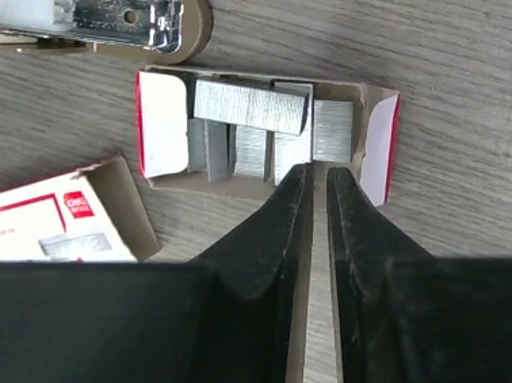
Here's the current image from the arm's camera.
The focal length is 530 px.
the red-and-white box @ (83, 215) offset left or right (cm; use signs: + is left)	7.8
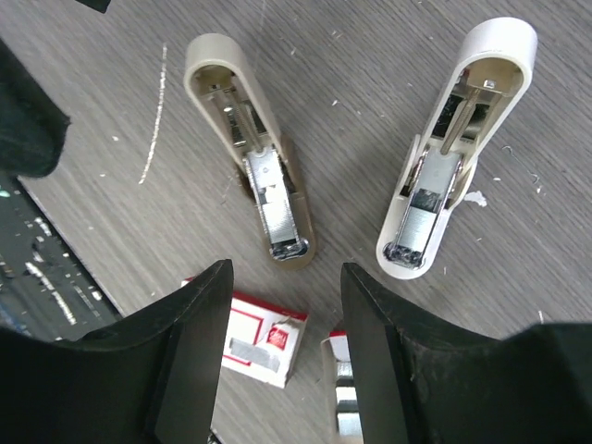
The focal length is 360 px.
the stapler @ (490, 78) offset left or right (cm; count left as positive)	-6.3
